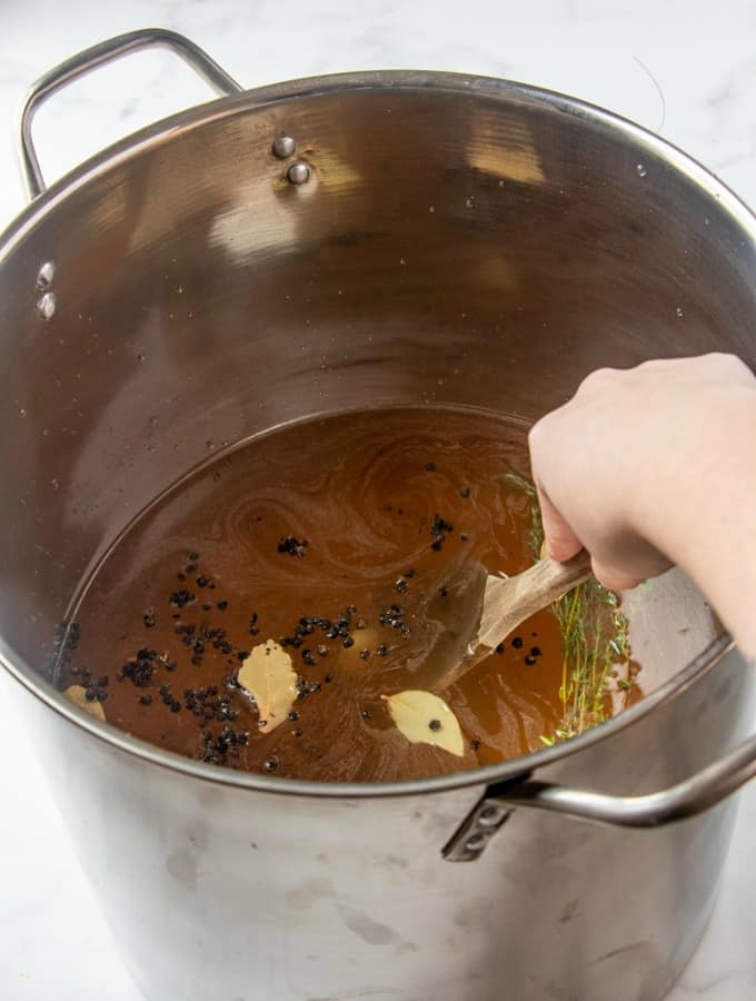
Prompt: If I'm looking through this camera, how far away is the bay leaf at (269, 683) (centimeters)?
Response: Around 120 centimeters.

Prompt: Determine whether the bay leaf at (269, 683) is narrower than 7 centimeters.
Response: Yes.

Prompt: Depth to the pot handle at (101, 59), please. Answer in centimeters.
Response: Around 117 centimeters.

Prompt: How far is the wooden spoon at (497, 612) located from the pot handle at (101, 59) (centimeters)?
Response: Around 36 centimeters.

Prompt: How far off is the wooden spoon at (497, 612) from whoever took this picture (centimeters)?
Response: Around 117 centimeters.

